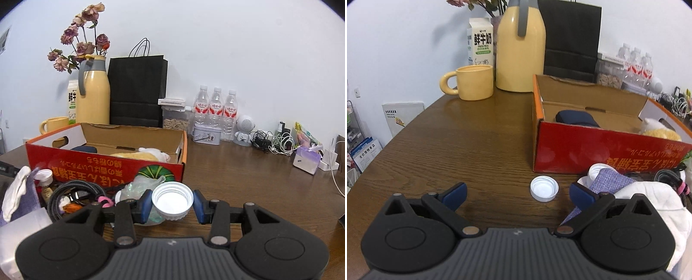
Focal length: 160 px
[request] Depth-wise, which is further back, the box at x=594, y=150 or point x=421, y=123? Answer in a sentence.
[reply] That's point x=421, y=123.
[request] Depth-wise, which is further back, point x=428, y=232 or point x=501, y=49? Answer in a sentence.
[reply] That's point x=501, y=49.
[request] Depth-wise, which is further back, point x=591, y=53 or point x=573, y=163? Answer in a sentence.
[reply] That's point x=591, y=53.
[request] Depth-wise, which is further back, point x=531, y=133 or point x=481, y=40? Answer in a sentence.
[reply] That's point x=481, y=40.
